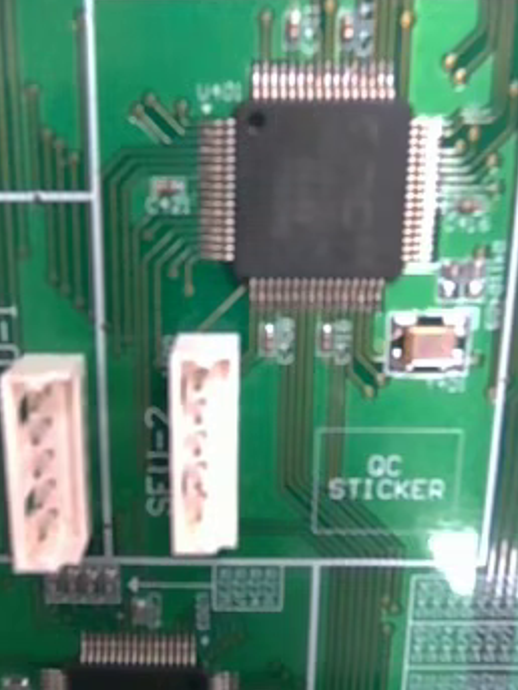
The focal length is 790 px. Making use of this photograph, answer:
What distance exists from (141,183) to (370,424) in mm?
20

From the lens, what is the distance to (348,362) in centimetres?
4.9

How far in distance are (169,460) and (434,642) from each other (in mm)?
22

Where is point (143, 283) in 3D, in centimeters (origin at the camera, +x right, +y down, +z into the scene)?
(-0.7, -0.4, 4.8)

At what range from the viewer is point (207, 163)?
0.05 metres

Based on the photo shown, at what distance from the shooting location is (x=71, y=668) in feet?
0.17

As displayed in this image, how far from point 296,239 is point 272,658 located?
1.13 inches

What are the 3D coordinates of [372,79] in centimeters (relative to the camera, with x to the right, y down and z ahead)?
(0.6, -1.5, 4.6)

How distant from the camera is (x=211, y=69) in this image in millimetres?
46

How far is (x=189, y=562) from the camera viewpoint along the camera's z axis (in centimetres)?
5.2

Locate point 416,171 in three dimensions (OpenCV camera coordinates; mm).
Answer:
(9, -10, 47)

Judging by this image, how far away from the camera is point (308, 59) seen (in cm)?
4.6

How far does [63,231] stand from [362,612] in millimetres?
32

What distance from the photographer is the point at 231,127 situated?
46 millimetres

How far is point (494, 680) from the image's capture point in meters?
0.05

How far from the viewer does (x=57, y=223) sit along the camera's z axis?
1.84 inches

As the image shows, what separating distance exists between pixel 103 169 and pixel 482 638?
4.0 centimetres
